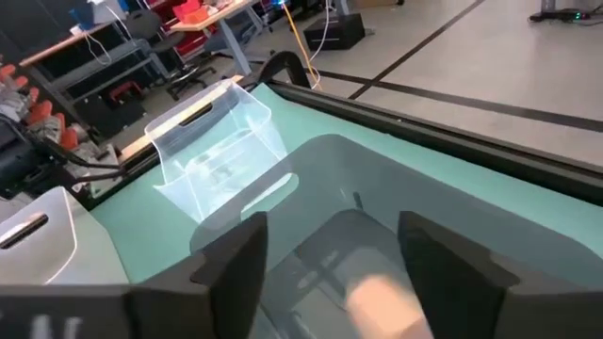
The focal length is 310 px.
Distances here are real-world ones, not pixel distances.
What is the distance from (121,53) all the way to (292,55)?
11.732 feet

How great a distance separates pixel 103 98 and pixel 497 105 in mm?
3758

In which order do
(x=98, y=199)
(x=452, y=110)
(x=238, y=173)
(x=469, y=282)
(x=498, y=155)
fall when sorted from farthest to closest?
(x=452, y=110), (x=98, y=199), (x=238, y=173), (x=498, y=155), (x=469, y=282)

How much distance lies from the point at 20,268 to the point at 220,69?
11.307ft

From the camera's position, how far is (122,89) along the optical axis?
3.48m

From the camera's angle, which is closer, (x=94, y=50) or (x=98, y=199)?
(x=98, y=199)

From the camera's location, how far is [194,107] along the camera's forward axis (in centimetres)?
45.5

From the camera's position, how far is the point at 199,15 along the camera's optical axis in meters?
2.06

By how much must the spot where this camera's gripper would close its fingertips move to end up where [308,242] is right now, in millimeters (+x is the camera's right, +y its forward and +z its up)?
(-6, 158, -44)

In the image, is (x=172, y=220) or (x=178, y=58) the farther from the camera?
(x=178, y=58)

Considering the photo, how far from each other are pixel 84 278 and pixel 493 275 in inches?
11.66

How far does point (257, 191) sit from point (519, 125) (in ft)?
5.16

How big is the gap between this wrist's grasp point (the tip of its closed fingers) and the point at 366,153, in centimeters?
12.9

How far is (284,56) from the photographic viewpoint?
1.781 ft

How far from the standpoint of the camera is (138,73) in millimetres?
3531

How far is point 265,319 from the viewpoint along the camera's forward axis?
23.2 cm

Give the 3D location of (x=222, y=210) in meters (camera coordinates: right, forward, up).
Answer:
(-0.058, 0.220, -0.028)

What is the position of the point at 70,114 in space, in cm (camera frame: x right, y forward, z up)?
(-237.2, 307.8, 57.8)

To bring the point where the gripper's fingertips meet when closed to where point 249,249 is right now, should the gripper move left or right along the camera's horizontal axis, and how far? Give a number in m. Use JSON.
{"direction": "left", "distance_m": 0.024}

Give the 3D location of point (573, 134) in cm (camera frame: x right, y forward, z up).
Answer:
(112.9, 126.0, 15.4)

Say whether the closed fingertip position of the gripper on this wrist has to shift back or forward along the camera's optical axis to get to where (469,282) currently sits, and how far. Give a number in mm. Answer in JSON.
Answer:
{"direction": "back", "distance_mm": 41}

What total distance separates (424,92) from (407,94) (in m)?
0.10

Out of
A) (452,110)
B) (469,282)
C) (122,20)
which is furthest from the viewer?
(122,20)

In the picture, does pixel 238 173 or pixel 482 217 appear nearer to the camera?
pixel 482 217

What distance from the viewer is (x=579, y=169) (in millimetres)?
213

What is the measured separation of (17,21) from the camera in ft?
9.75

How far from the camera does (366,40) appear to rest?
267.9 cm
